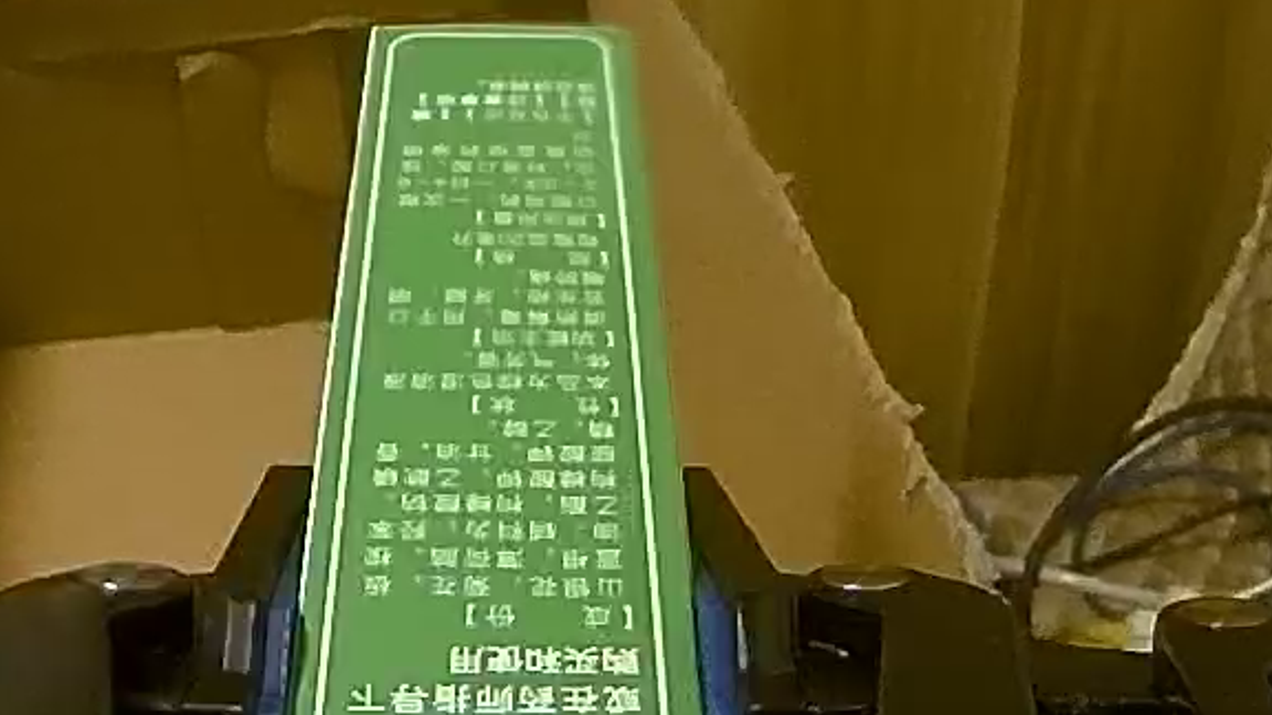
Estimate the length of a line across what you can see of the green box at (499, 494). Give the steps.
Actual span ≈ 2.6 cm
Edge pixels: (314, 494), (681, 494)
Span in the image = 681 - 314 = 367 px
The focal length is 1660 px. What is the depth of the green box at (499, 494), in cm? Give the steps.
Depth = focal length × actual span / span in the image = 1660 × 2.6 / 367 = 11.8 cm
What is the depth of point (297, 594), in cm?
11.0
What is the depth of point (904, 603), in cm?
9.4
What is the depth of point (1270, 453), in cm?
73.2
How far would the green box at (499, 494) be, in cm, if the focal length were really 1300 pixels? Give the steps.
Depth = focal length × actual span / span in the image = 1300 × 2.6 / 367 = 9.2 cm
